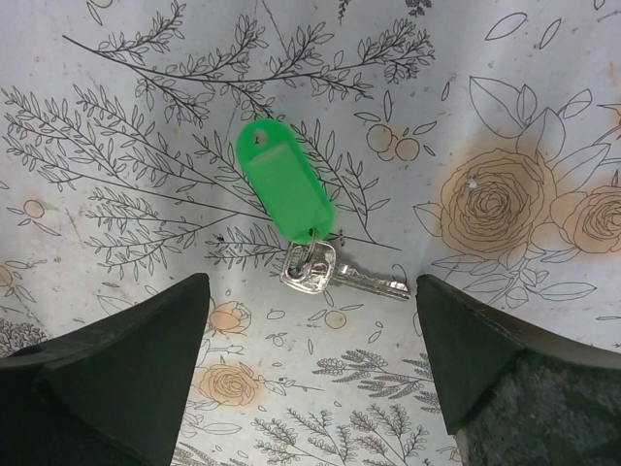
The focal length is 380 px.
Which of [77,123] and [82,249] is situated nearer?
[77,123]

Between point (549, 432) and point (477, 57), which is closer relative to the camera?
point (549, 432)

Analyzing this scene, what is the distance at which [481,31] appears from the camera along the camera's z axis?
115 millimetres

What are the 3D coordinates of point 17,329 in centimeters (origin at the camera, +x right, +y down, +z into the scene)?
(-14.1, 4.4, 17.8)

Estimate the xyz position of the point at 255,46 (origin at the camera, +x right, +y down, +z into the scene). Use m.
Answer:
(-0.019, -0.062, 0.122)

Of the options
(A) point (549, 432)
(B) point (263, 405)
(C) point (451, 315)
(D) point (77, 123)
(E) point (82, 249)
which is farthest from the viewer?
(B) point (263, 405)

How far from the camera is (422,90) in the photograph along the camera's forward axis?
0.123m

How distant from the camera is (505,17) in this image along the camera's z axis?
0.371ft

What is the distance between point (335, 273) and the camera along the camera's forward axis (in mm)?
152

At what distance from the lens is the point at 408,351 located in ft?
0.540

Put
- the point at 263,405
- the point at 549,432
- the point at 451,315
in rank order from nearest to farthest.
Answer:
the point at 549,432 → the point at 451,315 → the point at 263,405

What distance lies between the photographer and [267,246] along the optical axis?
15.0 cm

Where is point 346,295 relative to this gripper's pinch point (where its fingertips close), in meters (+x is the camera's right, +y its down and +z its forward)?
(0.014, 0.005, 0.007)

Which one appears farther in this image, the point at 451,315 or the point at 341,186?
the point at 341,186

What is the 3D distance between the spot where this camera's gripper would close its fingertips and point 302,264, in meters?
0.009

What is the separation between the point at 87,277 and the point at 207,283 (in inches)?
2.35

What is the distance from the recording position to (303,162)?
0.132 metres

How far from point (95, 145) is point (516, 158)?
15.1cm

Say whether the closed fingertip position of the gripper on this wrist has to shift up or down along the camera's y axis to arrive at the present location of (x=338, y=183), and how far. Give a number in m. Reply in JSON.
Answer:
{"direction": "up", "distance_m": 0.038}

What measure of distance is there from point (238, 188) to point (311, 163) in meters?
0.029

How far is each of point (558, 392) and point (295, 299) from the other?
10.8 centimetres

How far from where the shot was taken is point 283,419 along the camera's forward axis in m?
0.187

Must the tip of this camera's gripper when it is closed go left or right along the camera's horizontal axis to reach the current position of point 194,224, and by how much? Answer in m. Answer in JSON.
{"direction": "left", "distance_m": 0.046}

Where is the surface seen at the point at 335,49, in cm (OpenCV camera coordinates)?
(0.7, -6.0, 12.0)

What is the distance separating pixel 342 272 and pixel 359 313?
0.067 feet

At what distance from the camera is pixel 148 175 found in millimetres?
142

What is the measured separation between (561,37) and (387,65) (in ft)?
0.171
